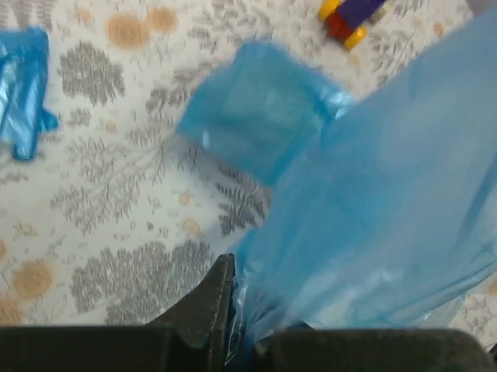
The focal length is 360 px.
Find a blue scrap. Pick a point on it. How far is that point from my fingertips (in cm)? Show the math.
Where the fingertips would meet: at (233, 264), depth ≈ 14.9 cm
Blue scrap: at (15, 98), depth ≈ 29.3 cm
Forward = object depth − fingertip depth = 29.3 − 14.9 = 14.4 cm
Right of the fingertips ≈ -18.1 cm
Down from the fingertips ≈ -11.8 cm
Distance = √(forward² + right² + down²) = √(14.4² + (-18.1)² + (-11.8)²) = 26.0 cm
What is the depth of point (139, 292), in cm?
32.3
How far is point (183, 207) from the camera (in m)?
0.35
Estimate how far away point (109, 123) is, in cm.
33.7
